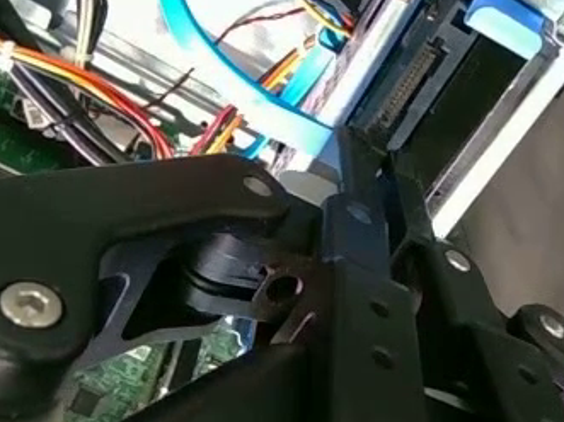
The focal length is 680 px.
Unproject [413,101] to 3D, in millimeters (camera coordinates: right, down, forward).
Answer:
(31, -26, 158)

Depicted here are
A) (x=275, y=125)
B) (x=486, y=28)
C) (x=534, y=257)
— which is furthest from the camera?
(x=534, y=257)

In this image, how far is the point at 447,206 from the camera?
0.169m

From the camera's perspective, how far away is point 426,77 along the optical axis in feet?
0.509

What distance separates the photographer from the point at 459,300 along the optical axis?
0.367ft

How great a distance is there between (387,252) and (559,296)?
0.419 feet

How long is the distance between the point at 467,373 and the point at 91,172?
2.42 inches

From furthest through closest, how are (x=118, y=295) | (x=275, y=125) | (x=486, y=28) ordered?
(x=275, y=125) → (x=486, y=28) → (x=118, y=295)

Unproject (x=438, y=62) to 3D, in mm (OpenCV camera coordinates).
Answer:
(36, -34, 153)

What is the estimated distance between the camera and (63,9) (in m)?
0.306

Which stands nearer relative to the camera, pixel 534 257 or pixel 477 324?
pixel 477 324

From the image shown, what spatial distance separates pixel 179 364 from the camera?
0.326 meters

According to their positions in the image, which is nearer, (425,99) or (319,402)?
(319,402)

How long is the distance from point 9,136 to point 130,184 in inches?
9.41

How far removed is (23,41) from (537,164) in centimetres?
20.1

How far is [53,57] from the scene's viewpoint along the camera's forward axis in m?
0.222

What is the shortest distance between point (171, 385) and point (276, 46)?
16.4 cm

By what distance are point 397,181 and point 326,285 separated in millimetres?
55

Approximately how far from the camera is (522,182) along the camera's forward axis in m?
0.281

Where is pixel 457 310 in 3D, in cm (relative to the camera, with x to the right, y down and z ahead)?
(2.9, 1.6, 10.9)

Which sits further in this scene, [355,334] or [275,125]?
[275,125]

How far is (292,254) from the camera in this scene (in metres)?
0.117

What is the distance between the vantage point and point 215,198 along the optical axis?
4.20 inches
